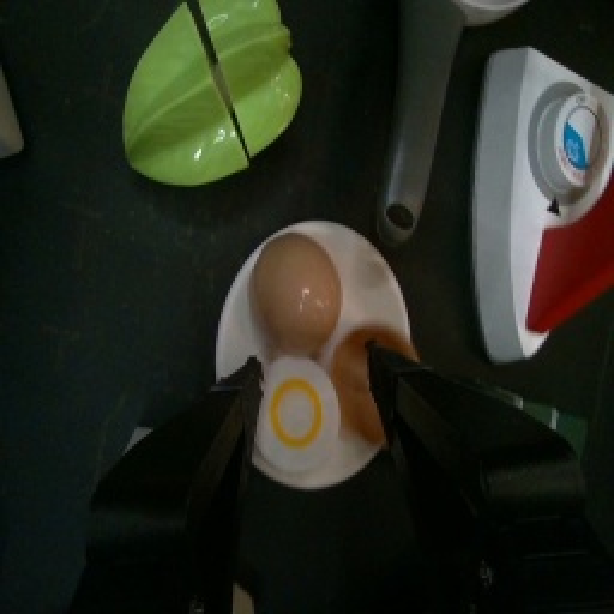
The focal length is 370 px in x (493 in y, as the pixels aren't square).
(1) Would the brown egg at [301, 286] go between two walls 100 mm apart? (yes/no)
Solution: Yes
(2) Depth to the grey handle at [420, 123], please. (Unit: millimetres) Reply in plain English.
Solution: By my estimate, the grey handle at [420, 123] is 163 mm from the camera.
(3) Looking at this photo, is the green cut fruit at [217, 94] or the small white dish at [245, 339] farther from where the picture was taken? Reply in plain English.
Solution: Out of the green cut fruit at [217, 94] and the small white dish at [245, 339], the one further from the camera is the small white dish.
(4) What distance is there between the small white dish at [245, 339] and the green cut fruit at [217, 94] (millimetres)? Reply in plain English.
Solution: The straight-line distance between the small white dish at [245, 339] and the green cut fruit at [217, 94] is 82 mm.
